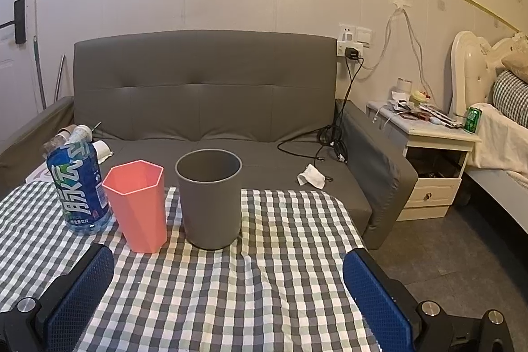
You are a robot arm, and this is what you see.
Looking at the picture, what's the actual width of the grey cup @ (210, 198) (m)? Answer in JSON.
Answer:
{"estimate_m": 0.064}
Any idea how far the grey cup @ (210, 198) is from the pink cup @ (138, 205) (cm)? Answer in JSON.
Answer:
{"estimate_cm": 7.4}
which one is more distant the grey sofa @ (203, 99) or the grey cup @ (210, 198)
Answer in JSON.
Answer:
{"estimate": "grey sofa"}
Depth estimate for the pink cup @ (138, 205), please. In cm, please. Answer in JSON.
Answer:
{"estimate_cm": 26.7}
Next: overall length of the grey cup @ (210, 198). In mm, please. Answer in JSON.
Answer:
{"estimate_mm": 118}
